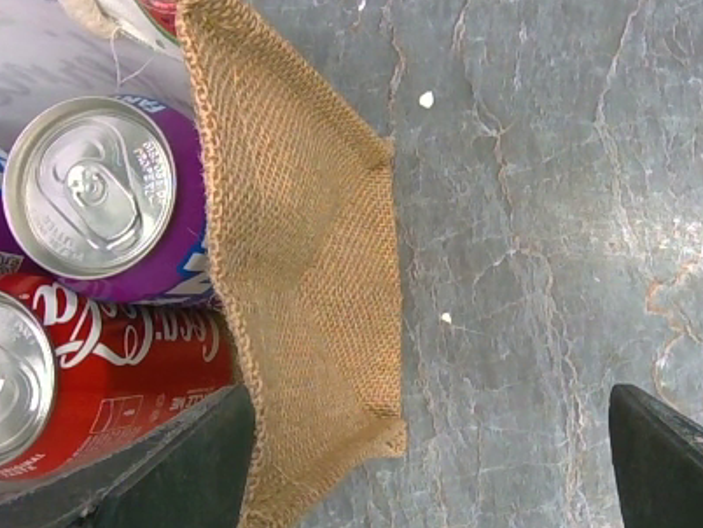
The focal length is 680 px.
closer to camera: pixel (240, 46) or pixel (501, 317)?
pixel (240, 46)
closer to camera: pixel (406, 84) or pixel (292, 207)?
pixel (292, 207)
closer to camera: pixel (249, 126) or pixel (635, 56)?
pixel (249, 126)
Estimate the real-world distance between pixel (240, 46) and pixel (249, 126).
21 mm
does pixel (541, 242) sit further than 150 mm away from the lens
yep
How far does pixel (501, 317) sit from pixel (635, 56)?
128 mm
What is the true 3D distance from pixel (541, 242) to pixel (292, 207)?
119 mm
